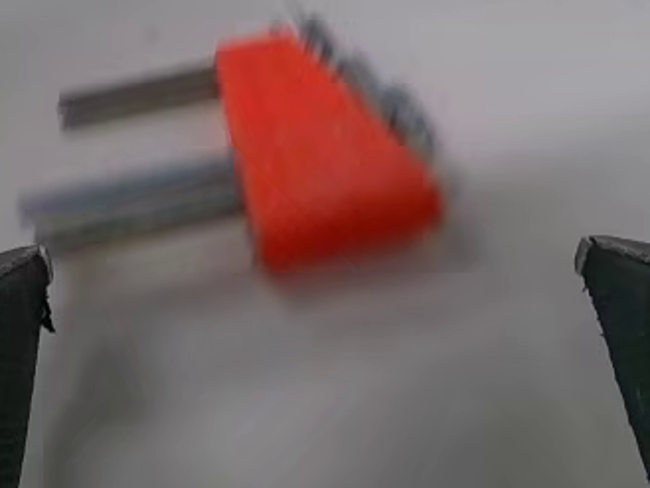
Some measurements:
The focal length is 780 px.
> Which is further off, the spot at pixel (196, 56) or the holder at (321, 153)?
For the spot at pixel (196, 56) versus the holder at (321, 153), the deeper object is the spot at pixel (196, 56).
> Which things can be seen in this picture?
A red holder-like piece with grey metallic bars, two dark gripper fingers and a pale surface are in view.
> What's the distance to the spot at pixel (60, 427) from the camera position?
The distance from the camera to the spot at pixel (60, 427) comes out to 0.099 meters.
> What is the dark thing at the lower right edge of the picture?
A gripper finger
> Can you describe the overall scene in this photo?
A blurry object with a bright red, wedge-shaped body and grey metallic bars sticking out to the left rests on a pale, plain surface. The tips of two dark gripper fingers reach in from the left and right edges. Soft shadows fall across the surface.
> Along the viewing direction, how far away is the spot at pixel (301, 190)?
The image puts the spot at pixel (301, 190) at a depth of 0.108 meters.
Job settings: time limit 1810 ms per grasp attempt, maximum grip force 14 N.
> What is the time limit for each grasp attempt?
1810 ms
> Between the spot at pixel (109, 135) and the spot at pixel (210, 364), which is at greater depth?
Comparing how far the spot at pixel (109, 135) and the spot at pixel (210, 364) are from the camera, the farther is the spot at pixel (109, 135).
